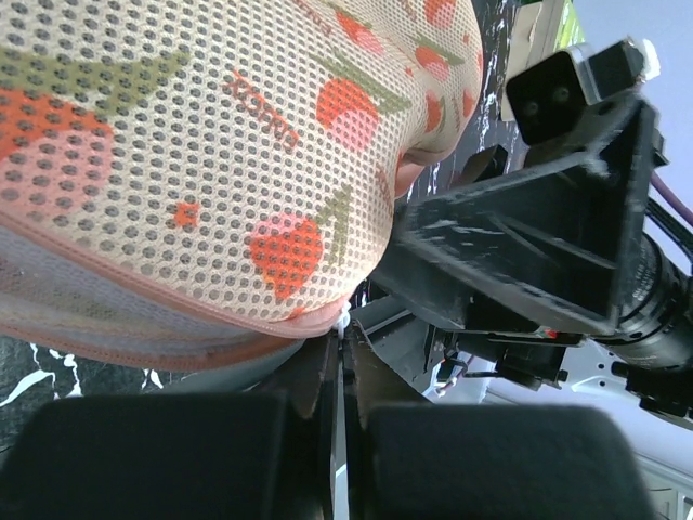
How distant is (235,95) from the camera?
10.0 cm

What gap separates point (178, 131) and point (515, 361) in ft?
1.665

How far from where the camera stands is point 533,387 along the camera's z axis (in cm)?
50.4

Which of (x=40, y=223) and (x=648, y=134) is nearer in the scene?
(x=40, y=223)

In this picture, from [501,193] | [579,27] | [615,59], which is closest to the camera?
[501,193]

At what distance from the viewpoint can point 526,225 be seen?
0.483ft

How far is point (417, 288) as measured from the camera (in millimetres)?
181

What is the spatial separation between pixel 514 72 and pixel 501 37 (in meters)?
0.053

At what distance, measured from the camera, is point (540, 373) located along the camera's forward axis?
490mm

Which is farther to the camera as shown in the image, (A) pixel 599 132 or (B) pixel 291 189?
(A) pixel 599 132

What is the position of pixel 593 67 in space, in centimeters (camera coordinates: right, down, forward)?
(12.3, -9.8, 20.8)

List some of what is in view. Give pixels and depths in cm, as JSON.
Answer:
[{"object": "bag", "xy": [195, 163], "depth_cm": 9.3}]

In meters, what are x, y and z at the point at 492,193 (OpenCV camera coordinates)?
(0.048, -0.024, 0.141)

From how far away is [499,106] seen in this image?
0.532 m

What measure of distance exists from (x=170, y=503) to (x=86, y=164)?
0.071m

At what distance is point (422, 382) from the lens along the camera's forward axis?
85 millimetres

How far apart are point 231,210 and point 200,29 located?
4.4 centimetres

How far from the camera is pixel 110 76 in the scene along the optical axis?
0.278 feet
